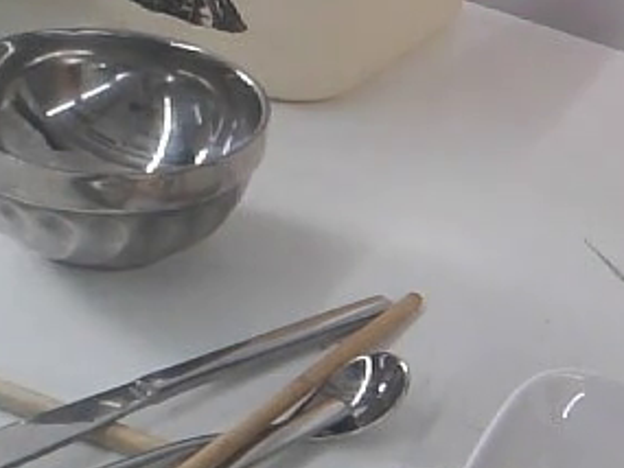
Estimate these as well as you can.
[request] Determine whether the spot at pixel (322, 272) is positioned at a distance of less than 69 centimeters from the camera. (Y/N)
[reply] Y
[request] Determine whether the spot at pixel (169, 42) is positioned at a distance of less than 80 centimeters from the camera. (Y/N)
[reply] Y
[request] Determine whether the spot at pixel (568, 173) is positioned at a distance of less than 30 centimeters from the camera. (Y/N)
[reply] N
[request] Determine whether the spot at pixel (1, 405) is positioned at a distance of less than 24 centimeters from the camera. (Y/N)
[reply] N
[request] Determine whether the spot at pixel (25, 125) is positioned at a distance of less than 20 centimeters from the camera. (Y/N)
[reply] N
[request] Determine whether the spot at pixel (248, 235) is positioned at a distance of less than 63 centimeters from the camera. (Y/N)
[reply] Y
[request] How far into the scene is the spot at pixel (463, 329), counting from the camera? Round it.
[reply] 43 centimeters
